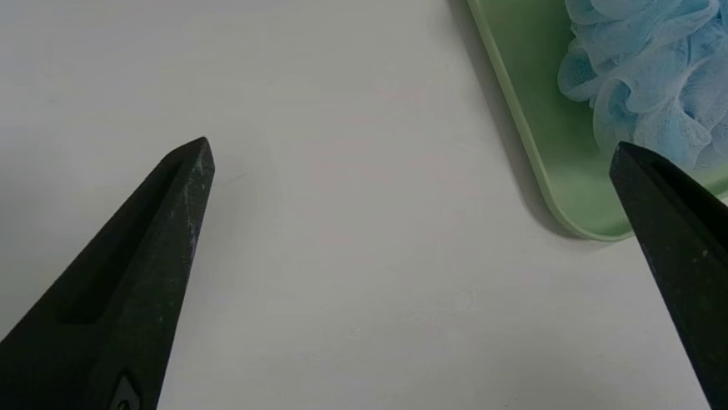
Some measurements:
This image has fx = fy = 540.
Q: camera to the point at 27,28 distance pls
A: About 25.0 centimetres
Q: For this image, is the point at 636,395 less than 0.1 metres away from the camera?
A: No
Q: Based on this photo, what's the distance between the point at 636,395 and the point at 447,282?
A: About 11.7 centimetres
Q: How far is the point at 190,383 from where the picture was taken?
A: About 24.1 centimetres
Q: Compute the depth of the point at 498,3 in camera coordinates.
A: About 29.8 centimetres
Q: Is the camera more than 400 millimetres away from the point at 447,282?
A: No
